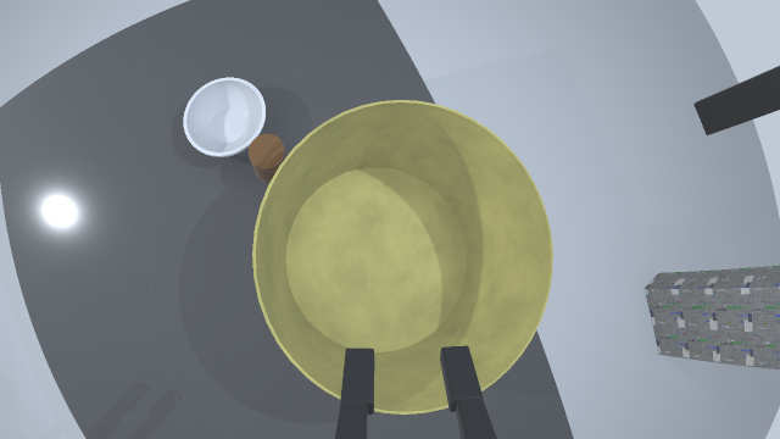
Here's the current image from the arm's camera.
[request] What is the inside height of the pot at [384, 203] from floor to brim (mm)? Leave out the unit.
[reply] 136
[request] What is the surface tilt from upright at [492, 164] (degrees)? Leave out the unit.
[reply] 3
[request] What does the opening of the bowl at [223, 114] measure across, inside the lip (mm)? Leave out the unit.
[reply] 84
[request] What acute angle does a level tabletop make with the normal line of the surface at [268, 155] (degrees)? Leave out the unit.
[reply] 90
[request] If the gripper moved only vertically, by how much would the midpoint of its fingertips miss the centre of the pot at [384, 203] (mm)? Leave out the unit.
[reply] 67
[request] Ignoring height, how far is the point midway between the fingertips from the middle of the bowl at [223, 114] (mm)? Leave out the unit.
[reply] 227
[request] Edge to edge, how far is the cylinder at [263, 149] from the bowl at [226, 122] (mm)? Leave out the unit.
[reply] 8
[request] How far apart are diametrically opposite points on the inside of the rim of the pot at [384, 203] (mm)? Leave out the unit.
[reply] 243
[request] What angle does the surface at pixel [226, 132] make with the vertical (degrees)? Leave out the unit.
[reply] 90
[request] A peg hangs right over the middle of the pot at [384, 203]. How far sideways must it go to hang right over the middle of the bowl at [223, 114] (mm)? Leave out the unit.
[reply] 232
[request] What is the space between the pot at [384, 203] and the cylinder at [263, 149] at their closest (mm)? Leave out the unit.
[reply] 24
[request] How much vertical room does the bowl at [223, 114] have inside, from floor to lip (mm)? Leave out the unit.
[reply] 28
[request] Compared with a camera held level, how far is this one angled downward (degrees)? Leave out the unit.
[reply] 73
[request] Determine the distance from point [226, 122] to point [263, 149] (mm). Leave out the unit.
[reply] 91
